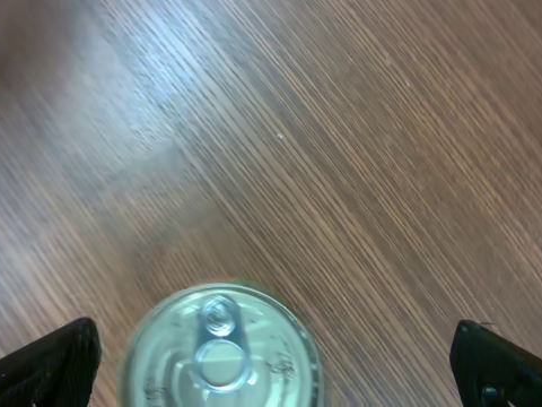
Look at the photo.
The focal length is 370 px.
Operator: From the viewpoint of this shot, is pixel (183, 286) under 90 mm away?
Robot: No.
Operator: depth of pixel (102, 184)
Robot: 17.4 cm.
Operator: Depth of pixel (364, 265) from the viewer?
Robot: 17.5 cm.
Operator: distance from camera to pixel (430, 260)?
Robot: 17.7 cm.
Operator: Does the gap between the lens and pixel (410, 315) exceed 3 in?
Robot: Yes.
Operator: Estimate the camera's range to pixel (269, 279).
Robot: 17.3 cm.
